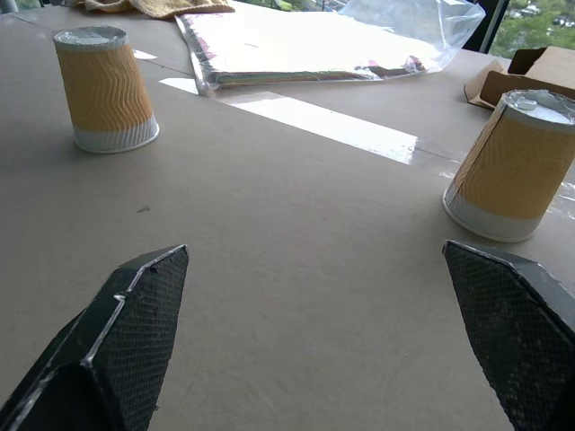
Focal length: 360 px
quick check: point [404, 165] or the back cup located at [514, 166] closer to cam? the back cup located at [514, 166]
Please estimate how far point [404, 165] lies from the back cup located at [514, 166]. approximately 9.4 centimetres
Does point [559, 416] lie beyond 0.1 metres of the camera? no
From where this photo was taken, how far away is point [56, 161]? approximately 28.9 centimetres
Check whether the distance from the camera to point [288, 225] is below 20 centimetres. no
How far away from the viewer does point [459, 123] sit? approximately 37.1 centimetres
